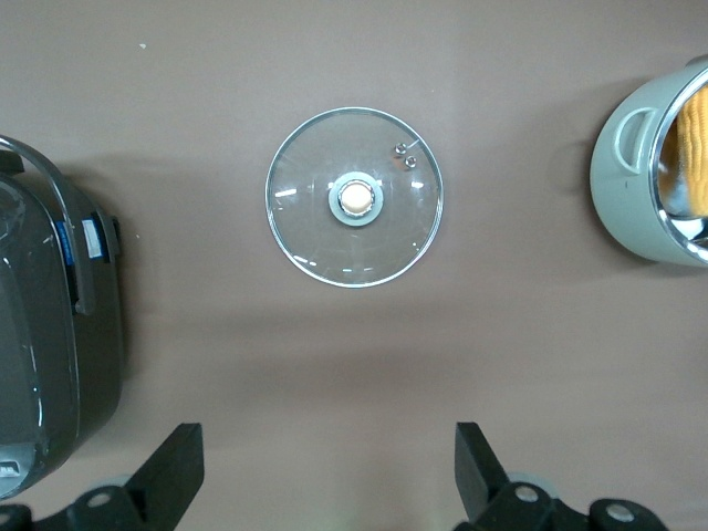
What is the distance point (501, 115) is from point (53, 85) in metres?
0.585

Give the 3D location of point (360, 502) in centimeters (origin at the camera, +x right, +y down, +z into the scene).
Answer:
(0.4, 35.1, 64.4)

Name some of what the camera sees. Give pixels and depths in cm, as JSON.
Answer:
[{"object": "pot", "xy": [631, 178], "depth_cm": 48.8}, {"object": "lid", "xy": [354, 198], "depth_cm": 53.7}]

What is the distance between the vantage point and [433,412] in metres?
0.628

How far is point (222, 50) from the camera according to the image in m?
0.547

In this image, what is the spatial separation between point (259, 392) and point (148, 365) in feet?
0.524

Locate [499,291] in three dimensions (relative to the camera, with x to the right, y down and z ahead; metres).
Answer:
(0.201, 0.030, 0.607)

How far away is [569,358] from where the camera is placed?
0.625 metres

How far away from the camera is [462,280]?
1.977 ft

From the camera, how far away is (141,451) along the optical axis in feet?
2.034

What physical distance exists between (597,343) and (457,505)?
322 millimetres

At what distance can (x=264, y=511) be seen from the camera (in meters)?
0.641

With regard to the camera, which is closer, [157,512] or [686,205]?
[157,512]

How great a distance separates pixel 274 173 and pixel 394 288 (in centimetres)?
22.5

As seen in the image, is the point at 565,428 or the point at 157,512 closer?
the point at 157,512

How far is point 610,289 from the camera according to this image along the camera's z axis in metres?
0.612

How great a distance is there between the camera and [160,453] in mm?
127

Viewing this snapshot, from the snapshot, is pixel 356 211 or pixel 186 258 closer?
pixel 356 211
